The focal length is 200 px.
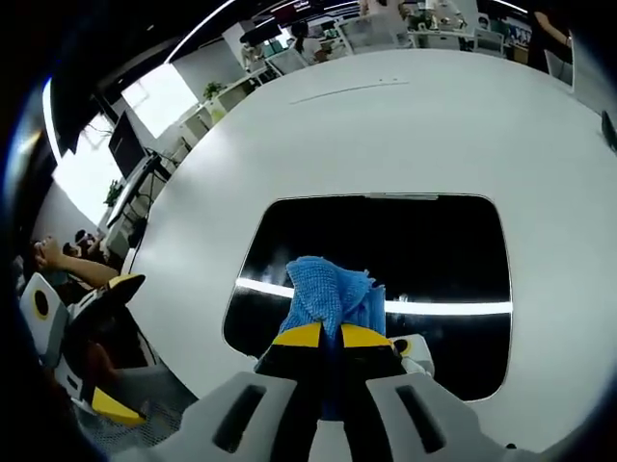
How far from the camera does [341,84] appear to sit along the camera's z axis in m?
0.419

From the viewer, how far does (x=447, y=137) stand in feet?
0.628

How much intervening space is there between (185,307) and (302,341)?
0.656 feet

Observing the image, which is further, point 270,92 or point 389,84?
point 270,92

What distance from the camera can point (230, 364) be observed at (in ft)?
0.470

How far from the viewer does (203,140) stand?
2.135ft

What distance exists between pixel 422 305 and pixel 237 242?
198mm

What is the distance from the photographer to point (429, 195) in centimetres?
15.7

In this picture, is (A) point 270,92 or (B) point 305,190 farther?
(A) point 270,92

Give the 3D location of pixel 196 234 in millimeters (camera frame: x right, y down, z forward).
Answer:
(-188, 0, 271)

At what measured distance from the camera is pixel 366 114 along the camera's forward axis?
279 millimetres

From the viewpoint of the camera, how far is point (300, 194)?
0.223 meters

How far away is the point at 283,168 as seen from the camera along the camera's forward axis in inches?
10.50

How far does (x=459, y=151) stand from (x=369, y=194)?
0.407ft

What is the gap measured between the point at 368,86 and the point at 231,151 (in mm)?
344

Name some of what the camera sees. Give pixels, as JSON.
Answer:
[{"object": "dark mirror", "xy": [405, 261]}]

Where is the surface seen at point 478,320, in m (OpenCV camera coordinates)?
(0.103, 0.056, 0.092)

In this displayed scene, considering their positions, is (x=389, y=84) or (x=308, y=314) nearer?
(x=308, y=314)
